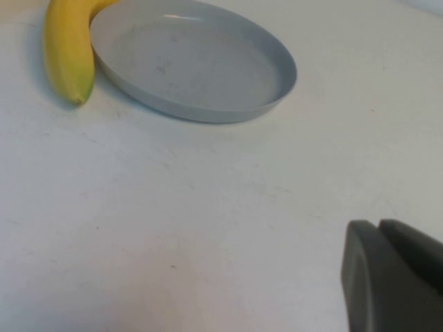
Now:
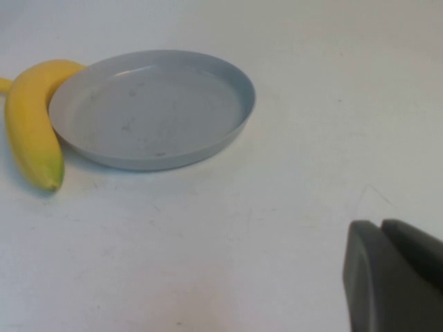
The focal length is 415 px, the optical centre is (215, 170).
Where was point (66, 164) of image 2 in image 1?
[95, 84]
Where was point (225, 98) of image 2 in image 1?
[264, 72]
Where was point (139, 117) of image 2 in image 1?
[176, 64]
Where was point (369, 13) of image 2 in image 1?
[418, 40]
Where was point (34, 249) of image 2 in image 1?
[45, 154]
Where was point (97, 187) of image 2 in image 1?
[119, 116]
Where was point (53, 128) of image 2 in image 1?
[92, 45]
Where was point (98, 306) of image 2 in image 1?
[97, 227]
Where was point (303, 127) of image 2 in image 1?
[332, 124]
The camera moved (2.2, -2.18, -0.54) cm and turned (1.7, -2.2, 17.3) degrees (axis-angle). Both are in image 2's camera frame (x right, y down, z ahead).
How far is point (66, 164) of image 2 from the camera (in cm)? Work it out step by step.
Same point in image 1: (95, 84)
Lens distortion: small
Corrected for the turn = (95, 84) rotated by (-1.7, 2.2, -17.3) degrees = (94, 134)
Disparity in y = 134 - 164 = -30 px
Pixels from centre = 134 - 170 = -36 px
Depth = (focal length * move down - pixels from centre * move ahead) / disparity = (415 * (-2.18) - (-36) * (-0.54)) / (-30) = (-904.7 - 19.44) / (-30) = -924.14 / (-30) = 30.8 cm
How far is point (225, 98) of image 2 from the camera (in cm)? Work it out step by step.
Same point in image 1: (264, 72)
Lens distortion: small
Corrected for the turn = (264, 72) rotated by (-1.7, 2.2, -17.3) degrees = (250, 72)
Disparity in y = 72 - 98 = -26 px
Pixels from centre = 72 - 170 = -98 px
Depth = (focal length * move down - pixels from centre * move ahead) / disparity = (415 * (-2.18) - (-98) * (-0.54)) / (-26) = (-904.7 - 52.92) / (-26) = -957.62 / (-26) = 36.8 cm
